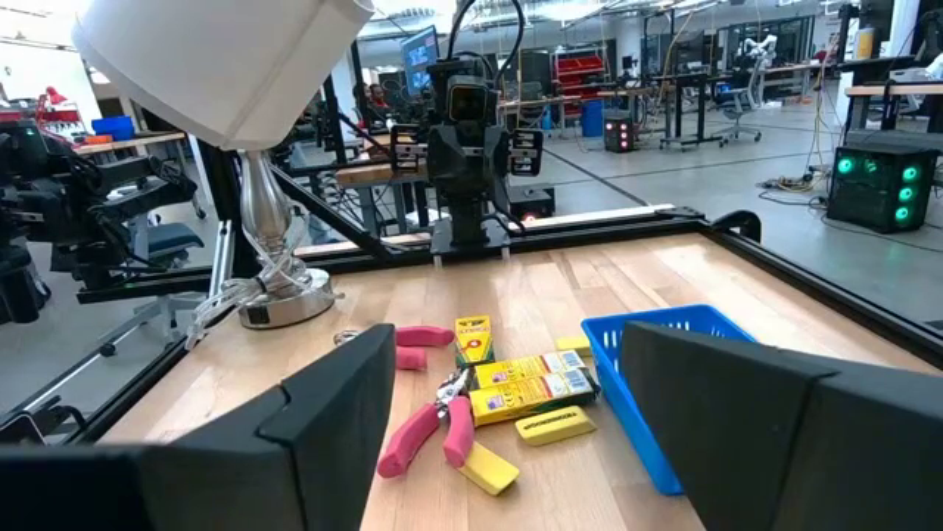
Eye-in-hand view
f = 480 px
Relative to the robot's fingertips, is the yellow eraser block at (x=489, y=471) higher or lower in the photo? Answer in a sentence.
In the photo, the yellow eraser block at (x=489, y=471) appears lower than the robot's fingertips.
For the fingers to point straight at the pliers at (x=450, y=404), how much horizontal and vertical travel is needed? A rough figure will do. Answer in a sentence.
To center the pliers at (x=450, y=404) on the tool axis, the gripper moves 3 cm to the left and 19 cm down.
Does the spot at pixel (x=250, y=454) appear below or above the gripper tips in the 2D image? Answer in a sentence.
In the 2D image, the spot at pixel (x=250, y=454) is below the gripper tips.
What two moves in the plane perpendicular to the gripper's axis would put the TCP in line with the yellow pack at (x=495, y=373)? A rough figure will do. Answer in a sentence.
Move the gripper 1 cm to the right and 19 cm down.
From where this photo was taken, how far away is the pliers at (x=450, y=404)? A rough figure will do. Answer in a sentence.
The pliers at (x=450, y=404) lie at roughly 39 cm from the camera.
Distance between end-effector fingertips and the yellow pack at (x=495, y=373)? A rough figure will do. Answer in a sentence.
The straight-line distance between the gripper tips and the yellow pack at (x=495, y=373) is 33 cm.
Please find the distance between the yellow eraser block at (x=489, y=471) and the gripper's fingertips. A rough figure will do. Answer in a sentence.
The Euclidean distance from the gripper fingertips to the yellow eraser block at (x=489, y=471) is 25 cm.
